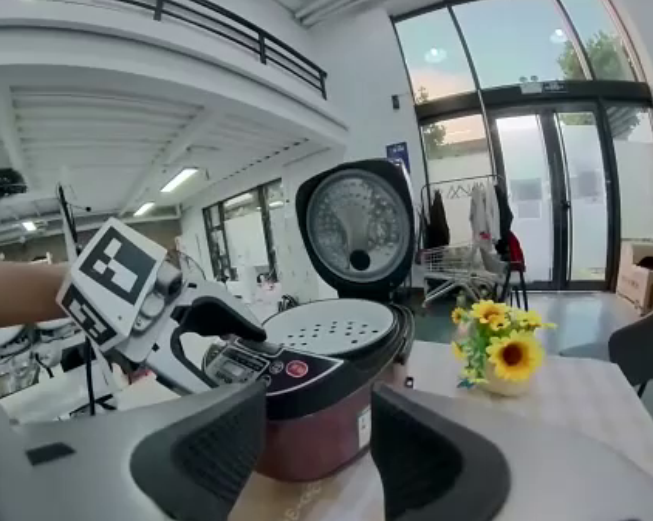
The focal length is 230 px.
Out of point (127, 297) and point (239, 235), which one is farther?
point (239, 235)

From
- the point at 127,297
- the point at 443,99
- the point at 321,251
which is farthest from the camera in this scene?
the point at 443,99

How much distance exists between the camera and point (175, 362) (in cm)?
17.2

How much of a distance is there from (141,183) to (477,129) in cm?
544.0

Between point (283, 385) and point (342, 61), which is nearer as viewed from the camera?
point (283, 385)

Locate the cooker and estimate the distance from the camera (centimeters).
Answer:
[324, 395], 21.0 centimeters

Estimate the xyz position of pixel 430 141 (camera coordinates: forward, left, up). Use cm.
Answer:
(301.2, -148.2, 170.2)

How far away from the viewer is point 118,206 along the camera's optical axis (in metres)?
4.578

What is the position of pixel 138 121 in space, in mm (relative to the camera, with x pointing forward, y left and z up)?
(1963, 2059, 1577)

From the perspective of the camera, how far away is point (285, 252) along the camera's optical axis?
3936 millimetres

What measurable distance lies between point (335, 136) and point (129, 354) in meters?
3.595

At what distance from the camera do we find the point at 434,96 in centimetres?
284.5

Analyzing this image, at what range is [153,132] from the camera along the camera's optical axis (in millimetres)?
2301

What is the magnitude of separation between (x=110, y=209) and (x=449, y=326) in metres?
7.492

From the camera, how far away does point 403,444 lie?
59 millimetres

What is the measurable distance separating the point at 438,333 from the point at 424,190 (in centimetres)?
189.3

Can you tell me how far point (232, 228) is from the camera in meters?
5.574

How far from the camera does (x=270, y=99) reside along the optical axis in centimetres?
217.3
